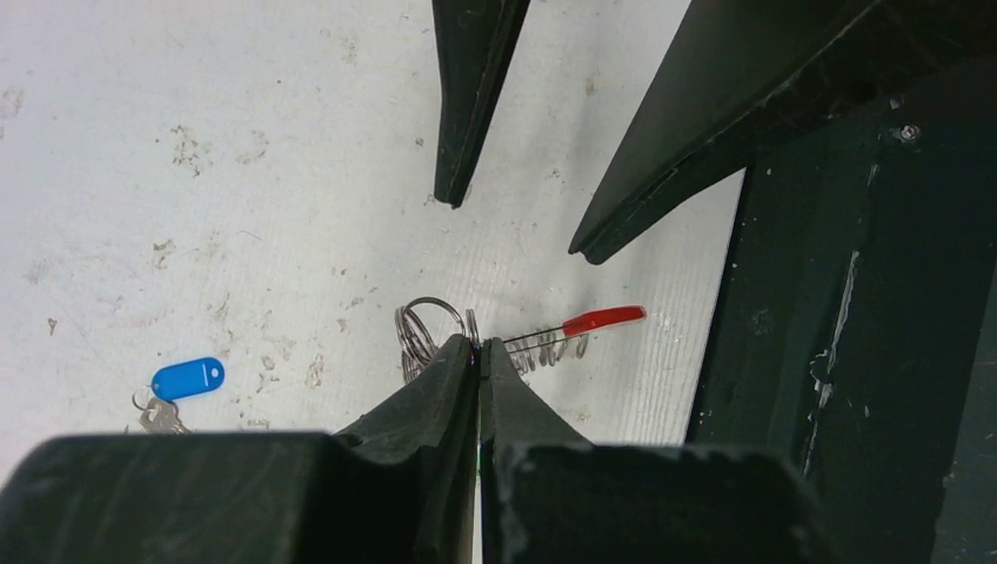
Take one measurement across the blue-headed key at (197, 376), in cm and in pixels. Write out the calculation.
Actual size: about 4.9 cm
Edges: (152, 388), (224, 369)
Apparent size = sqrt((224 - 152)^2 + (388 - 369)^2) = 74 px
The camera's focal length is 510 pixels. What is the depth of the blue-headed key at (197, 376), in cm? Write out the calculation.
Distance = focal length * actual size / apparent size = 510 * 4.9 / 74 = 33.8 cm
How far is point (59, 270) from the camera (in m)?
0.34
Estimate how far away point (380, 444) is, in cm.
7.2
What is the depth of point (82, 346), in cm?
33.9
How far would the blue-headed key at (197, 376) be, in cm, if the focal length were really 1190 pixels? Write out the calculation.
Distance = focal length * actual size / apparent size = 1190 * 4.9 / 74 = 78.8 cm
